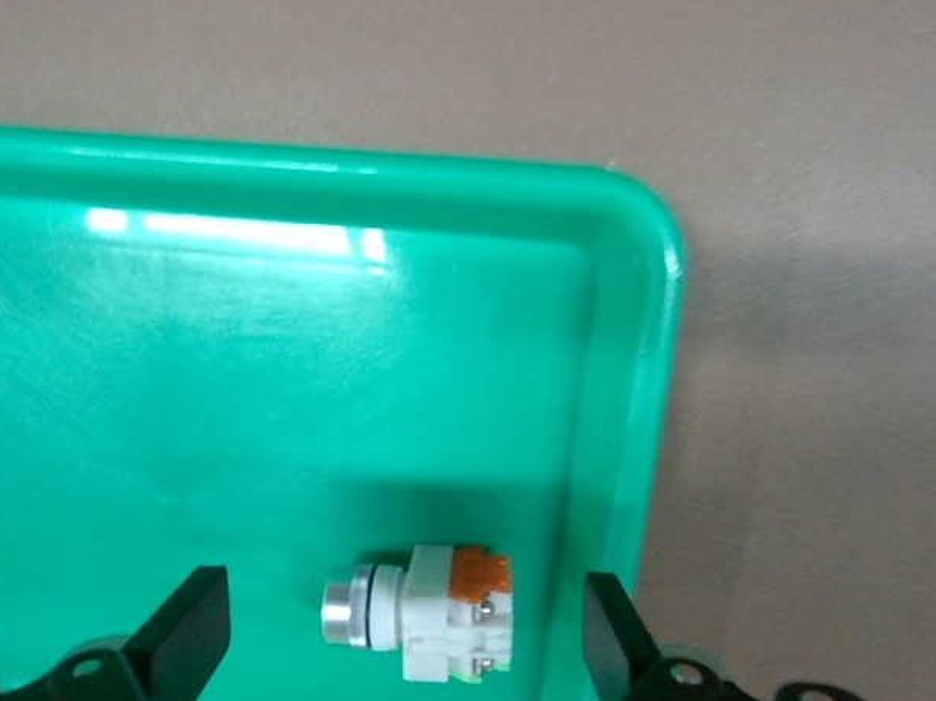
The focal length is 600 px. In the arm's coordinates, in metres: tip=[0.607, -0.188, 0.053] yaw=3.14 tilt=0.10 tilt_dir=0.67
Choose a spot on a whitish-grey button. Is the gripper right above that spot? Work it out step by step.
Whitish-grey button: at (426, 611)
Going straight down, the gripper lands at: (428, 526)
Gap right in the image ≈ 0.003 m
Gap up in the image ≈ -0.013 m
Image right, in the arm's axes = (cos(yaw), sin(yaw)) = (cos(3.14), sin(3.14)) = (-1.000, 0.002)
Image up, in the arm's axes = (-sin(yaw), cos(yaw)) = (-0.002, -1.000)
Move = gap right × image right + gap up × image up = 0.003 × (-1.000, 0.002) + (-0.013) × (-0.002, -1.000) = (-0.003, 0.013) m
Goal = tip + move = (0.607, -0.188) + (-0.003, 0.013) = (0.604, -0.175) m
Length of the move = √((-0.003)² + 0.013²) = 0.013 m
Lined up (within 0.02 m)? 0.013 < 0.02, so yes
